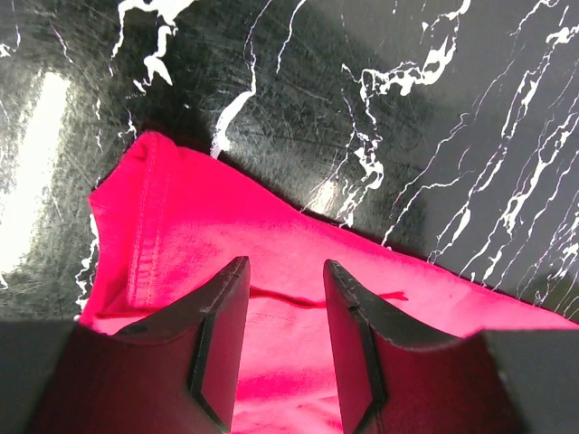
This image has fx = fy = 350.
Compute the depth of the spot at 187,22 in camera coordinates. In centimetres, please. 14.5 cm.
depth of the spot at 98,50
In centimetres, please. 13.6 cm.
Judging from the image, how far is the spot at 504,155 from the spot at 75,127 (centimetres)? 27.0 cm.
What distance is there between the spot at 98,50 and the spot at 311,347 (centimetres)? 19.8 cm.
